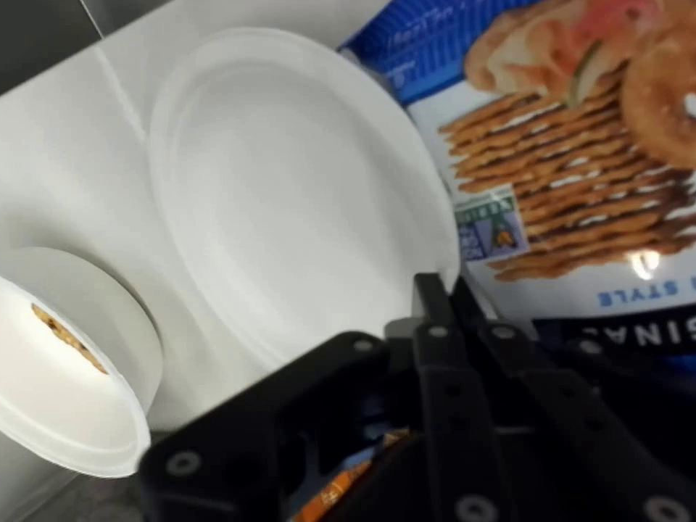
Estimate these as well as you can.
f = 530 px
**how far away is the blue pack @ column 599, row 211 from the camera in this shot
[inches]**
5.0

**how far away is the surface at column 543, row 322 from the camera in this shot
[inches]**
5.5

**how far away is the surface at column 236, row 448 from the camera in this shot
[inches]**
3.5

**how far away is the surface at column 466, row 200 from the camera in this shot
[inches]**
5.7

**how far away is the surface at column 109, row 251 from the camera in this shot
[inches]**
10.9

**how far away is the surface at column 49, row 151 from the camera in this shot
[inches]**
10.1

